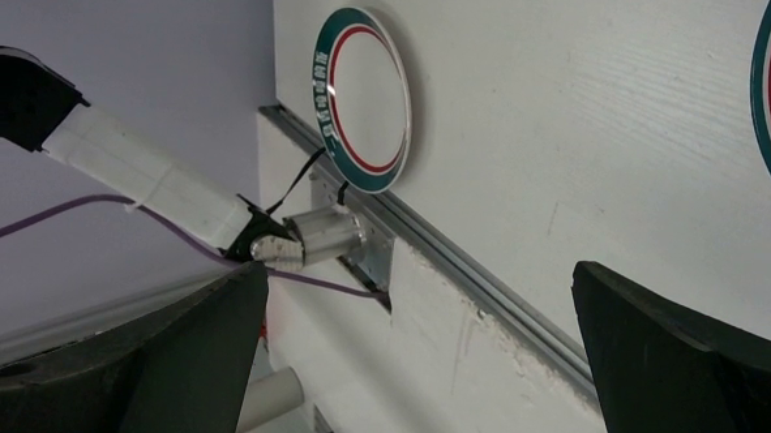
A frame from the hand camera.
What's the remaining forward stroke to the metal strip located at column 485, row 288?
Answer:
17.3 centimetres
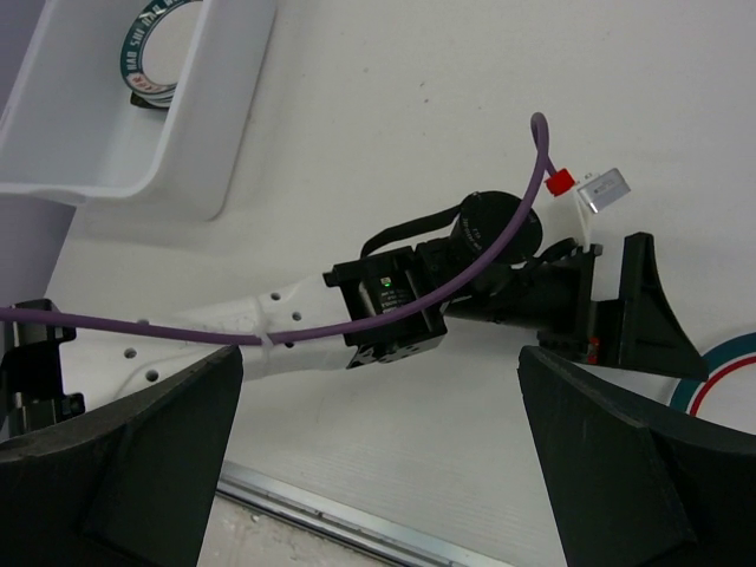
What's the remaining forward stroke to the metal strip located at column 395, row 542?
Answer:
3.7 centimetres
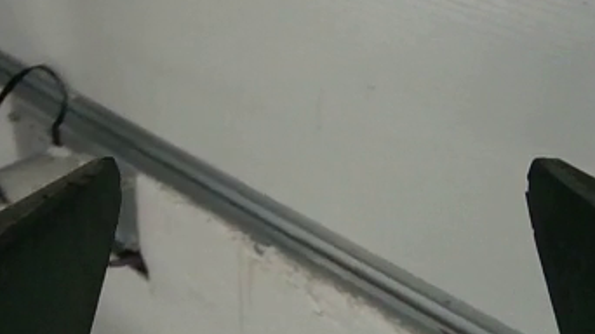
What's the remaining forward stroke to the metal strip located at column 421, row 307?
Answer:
9.4 centimetres
